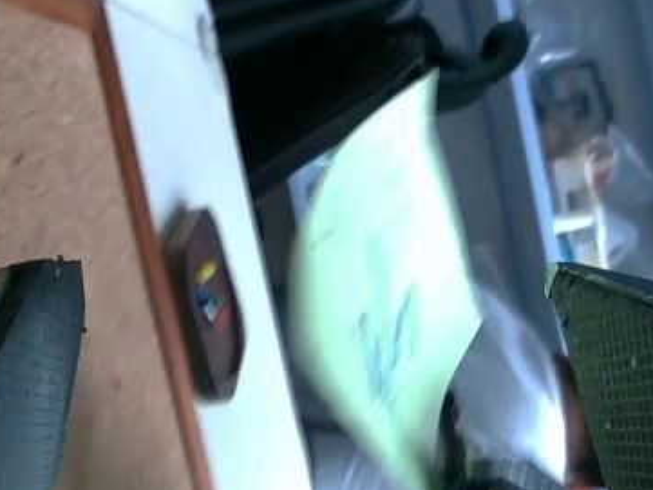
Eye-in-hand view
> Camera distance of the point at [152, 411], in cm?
Approximately 25.7 cm.
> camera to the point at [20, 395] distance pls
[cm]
Approximately 7.3 cm.
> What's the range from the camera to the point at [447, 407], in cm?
Approximately 22.9 cm.
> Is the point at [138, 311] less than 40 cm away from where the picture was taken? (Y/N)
Y.
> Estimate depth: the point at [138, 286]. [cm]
Approximately 26.9 cm.
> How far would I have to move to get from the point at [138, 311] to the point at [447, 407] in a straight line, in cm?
Approximately 11.6 cm.
